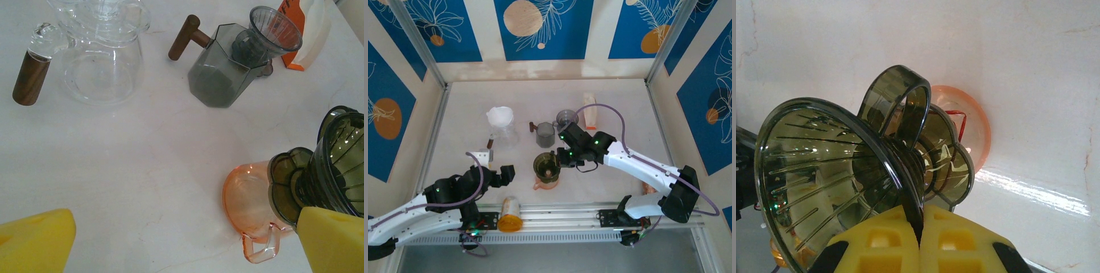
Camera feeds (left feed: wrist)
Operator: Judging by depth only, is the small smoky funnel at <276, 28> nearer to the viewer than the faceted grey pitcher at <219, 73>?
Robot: nope
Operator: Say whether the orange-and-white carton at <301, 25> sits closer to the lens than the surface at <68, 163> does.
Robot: nope
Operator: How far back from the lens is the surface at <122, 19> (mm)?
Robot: 219 millimetres, roughly.
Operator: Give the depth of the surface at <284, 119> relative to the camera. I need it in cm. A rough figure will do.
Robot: That's 41 centimetres.
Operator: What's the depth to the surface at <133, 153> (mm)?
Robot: I'd say 284 millimetres.
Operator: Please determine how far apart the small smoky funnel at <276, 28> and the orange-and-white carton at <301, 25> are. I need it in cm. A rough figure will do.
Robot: I'd say 6 centimetres.
